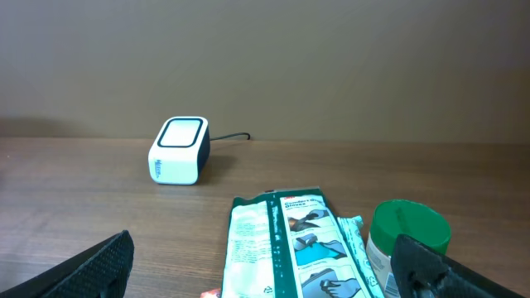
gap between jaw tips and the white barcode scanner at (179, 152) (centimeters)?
approx 39.1 centimeters

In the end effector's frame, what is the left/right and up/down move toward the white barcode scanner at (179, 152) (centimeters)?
Shift 14.5 centimeters left and 12.6 centimeters down.

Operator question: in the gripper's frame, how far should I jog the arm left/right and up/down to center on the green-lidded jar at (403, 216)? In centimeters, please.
The gripper should go 13.5 centimeters right and 9.6 centimeters down.

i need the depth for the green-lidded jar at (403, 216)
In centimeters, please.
25.8 centimeters.

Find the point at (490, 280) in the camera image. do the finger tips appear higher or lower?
In the camera image, the finger tips appear higher than the point at (490, 280).

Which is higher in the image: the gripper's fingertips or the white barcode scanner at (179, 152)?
The white barcode scanner at (179, 152) is higher in the image.

